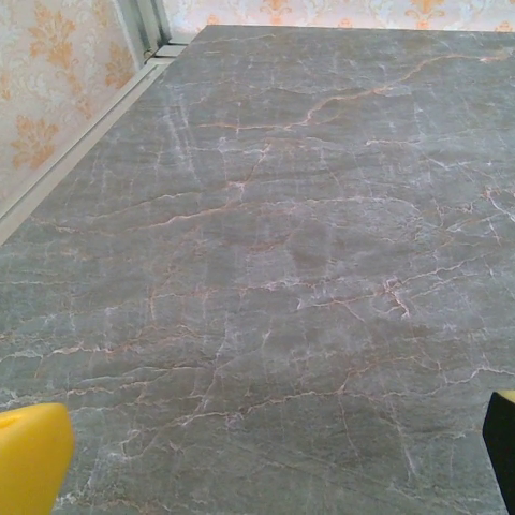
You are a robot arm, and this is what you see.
<question>Tell me how much farther the gripper must advance to line up with the metal rail at pixel 53,182.
a: 103 millimetres
b: 204 millimetres
c: 403 millimetres</question>
<answer>b</answer>
<question>Determine the left-right offset of the metal rail at pixel 53,182 from the fingertips.
a: 151 millimetres left
b: 151 millimetres right</question>
<answer>a</answer>
